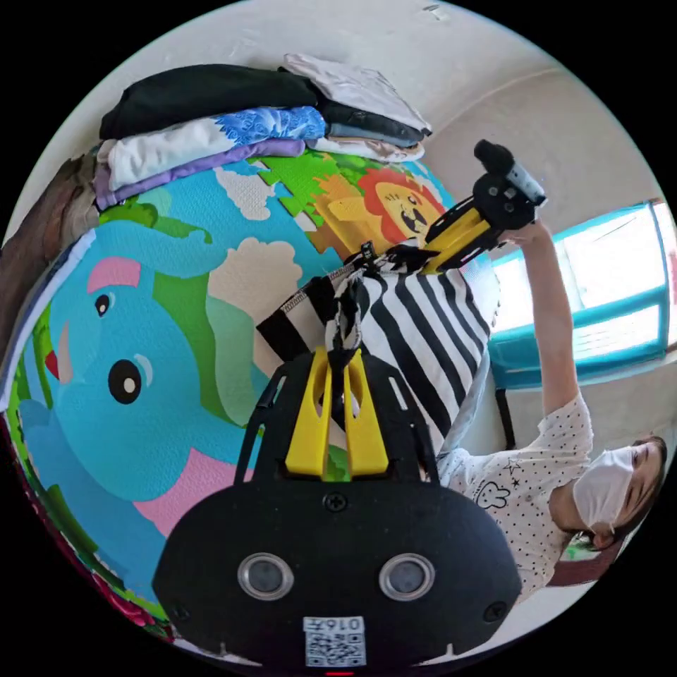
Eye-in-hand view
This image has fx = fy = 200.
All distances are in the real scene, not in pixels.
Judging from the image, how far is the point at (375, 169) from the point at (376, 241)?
33.4 centimetres
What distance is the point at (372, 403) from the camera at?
8.4 centimetres
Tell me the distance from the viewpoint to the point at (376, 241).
37.8 centimetres
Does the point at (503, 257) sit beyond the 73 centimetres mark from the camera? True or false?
True
